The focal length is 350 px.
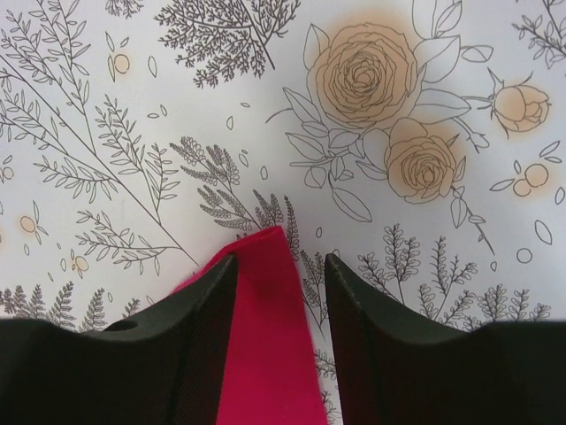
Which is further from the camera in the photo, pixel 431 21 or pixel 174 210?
pixel 174 210

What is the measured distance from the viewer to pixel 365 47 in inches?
5.03

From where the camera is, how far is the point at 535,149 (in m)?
0.127

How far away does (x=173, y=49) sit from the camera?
0.459 feet

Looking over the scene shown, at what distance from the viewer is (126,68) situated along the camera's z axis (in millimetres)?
145

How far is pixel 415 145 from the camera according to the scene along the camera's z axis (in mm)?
134

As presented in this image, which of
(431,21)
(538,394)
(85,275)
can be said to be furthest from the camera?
(85,275)

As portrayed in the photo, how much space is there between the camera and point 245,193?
0.495 feet

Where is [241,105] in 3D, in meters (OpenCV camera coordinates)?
(-0.017, -0.045, 0.141)

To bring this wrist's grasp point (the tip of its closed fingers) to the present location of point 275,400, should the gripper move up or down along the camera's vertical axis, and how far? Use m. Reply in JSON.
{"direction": "down", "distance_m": 0.074}

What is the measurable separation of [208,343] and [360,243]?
80 mm

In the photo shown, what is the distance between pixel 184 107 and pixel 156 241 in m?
0.063

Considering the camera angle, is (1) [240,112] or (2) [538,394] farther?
(1) [240,112]

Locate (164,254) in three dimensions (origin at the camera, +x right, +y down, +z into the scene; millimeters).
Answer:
(-57, 18, 166)

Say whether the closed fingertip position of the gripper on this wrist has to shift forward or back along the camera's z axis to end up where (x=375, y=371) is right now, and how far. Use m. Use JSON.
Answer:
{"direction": "back", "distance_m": 0.083}

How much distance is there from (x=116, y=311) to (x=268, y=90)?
13.5 cm

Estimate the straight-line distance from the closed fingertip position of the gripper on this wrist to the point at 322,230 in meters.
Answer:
0.022

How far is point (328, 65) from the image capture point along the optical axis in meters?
0.132

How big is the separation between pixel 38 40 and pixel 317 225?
14.5 cm

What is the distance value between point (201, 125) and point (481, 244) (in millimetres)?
125

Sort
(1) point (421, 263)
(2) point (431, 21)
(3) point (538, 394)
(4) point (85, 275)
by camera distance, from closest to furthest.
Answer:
(3) point (538, 394) → (2) point (431, 21) → (1) point (421, 263) → (4) point (85, 275)

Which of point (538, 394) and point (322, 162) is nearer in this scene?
point (538, 394)

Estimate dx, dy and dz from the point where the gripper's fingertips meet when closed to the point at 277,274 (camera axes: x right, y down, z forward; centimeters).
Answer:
(-0.1, 0.7, 0.7)

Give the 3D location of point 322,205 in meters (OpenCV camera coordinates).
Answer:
(0.016, -0.004, 0.146)

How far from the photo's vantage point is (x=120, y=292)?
17.6 centimetres

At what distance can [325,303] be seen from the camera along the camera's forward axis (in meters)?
0.158

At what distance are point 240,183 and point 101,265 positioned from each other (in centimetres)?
8.6
